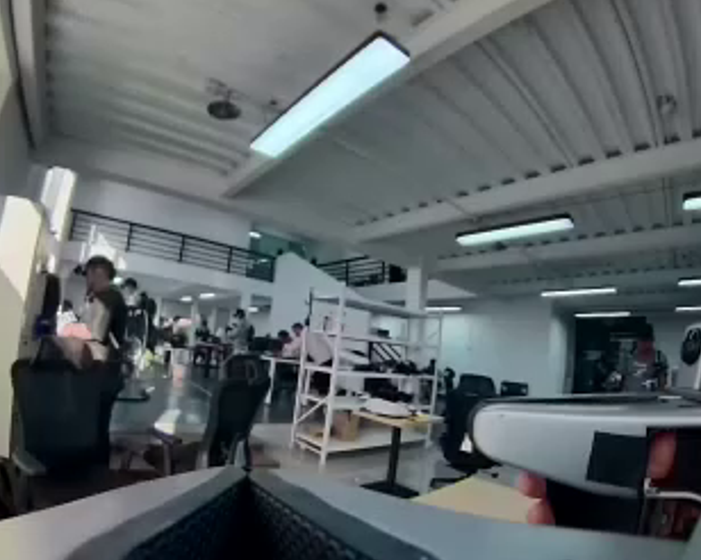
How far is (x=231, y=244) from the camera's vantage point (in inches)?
200.78

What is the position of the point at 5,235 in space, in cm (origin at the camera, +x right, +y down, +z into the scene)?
(-168.2, -26.2, 114.9)

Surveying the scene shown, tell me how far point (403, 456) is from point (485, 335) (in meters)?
2.431

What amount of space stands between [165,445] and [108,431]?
344 millimetres

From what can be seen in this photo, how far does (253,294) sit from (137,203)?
2350mm

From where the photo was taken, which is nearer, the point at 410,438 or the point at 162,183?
the point at 162,183

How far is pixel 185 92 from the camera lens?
192.7 cm

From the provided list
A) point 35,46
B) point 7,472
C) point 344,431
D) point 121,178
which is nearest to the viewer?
point 7,472

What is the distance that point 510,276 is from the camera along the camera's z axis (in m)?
5.049

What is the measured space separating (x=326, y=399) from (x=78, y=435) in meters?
2.439

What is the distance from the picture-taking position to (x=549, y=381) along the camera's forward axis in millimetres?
4776

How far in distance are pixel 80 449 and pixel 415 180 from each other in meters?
3.234

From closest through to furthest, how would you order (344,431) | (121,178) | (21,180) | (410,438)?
(21,180) < (121,178) < (344,431) < (410,438)

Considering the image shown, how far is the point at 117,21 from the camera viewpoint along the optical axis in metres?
1.285

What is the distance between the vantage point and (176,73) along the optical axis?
175.6 cm

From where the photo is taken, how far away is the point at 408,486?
304.0 cm

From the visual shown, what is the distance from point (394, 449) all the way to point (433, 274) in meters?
2.931

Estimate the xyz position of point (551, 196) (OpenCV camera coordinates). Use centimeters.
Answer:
(170.0, -68.3, 285.2)

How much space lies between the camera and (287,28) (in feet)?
5.088

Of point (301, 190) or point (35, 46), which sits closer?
point (35, 46)

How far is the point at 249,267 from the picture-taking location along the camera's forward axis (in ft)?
17.357

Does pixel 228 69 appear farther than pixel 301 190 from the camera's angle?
No

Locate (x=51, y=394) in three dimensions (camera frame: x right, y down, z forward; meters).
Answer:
(-1.370, 0.552, 1.150)
